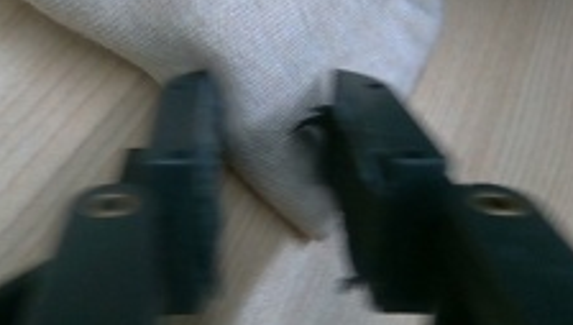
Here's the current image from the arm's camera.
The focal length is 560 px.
How far into the scene is pixel (346, 198), counting from the camera?
86 mm.

How far into the scene is pixel (205, 39), counting from the camera?
92 mm.

How far into the scene is pixel (423, 206), counting from the camera?
76 mm.

